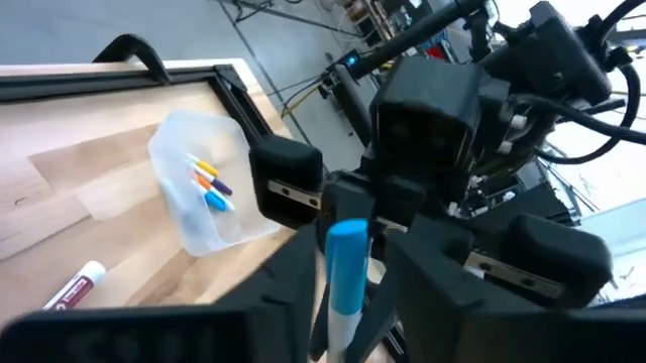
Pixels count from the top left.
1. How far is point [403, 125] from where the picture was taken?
~16 centimetres.
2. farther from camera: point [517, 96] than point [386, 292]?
Yes.
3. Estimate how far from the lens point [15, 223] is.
~27 centimetres.
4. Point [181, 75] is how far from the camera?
~52 centimetres.
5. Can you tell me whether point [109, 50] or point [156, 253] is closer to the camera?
Point [156, 253].
